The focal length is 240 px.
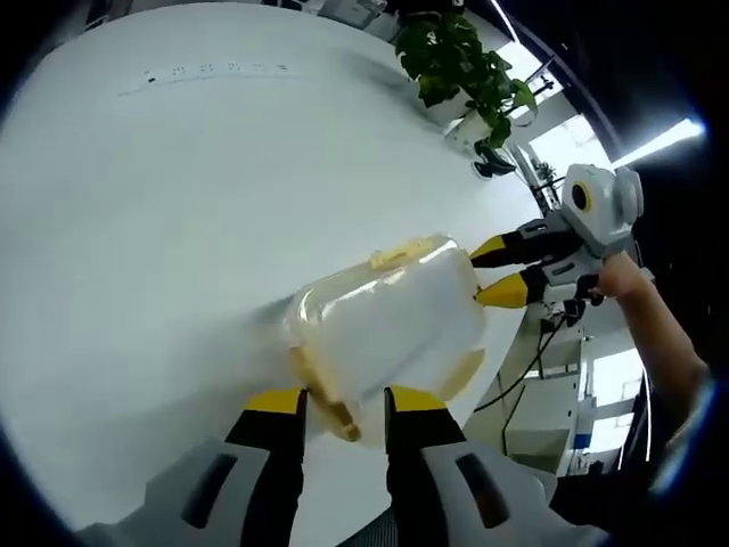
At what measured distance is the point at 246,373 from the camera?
5.94 inches

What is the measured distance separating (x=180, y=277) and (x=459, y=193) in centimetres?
46.0

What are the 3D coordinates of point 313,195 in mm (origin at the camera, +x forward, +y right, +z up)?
(228, -42, 80)

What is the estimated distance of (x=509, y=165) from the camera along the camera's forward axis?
0.603 meters

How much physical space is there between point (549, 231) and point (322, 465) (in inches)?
12.02

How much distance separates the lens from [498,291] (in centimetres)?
18.5

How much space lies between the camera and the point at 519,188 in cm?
89.1

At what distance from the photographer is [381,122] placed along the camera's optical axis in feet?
1.133

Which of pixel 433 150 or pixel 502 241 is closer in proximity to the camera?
pixel 502 241

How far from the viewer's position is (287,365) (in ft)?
0.557

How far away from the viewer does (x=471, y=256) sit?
0.758 ft

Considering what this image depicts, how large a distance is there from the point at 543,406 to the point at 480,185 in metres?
2.556

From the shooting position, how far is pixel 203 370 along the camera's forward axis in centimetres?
13.3

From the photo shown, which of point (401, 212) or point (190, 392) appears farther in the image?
point (401, 212)

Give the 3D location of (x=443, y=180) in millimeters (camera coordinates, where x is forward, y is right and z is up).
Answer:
(397, 158, 174)

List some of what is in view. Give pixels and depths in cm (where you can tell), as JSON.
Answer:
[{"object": "white table", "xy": [171, 205], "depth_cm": 14.7}, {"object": "potted plant", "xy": [456, 57]}, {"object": "clear plastic container", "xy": [387, 325]}]

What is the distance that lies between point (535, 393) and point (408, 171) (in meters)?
2.888

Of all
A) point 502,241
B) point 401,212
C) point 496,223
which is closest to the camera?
point 502,241
